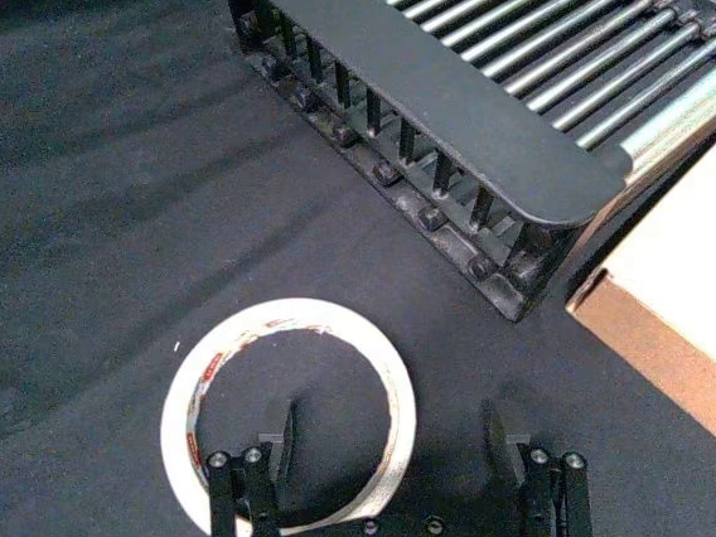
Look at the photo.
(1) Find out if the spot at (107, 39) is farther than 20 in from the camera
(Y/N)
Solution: N
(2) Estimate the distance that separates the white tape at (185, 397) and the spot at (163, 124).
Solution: about 6 in
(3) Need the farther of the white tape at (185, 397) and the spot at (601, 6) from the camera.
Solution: the spot at (601, 6)
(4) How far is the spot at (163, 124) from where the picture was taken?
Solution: about 11 in
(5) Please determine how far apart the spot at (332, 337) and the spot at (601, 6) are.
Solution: about 10 in
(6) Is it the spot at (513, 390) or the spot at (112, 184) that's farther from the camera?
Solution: the spot at (112, 184)
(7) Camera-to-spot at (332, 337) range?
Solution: about 8 in
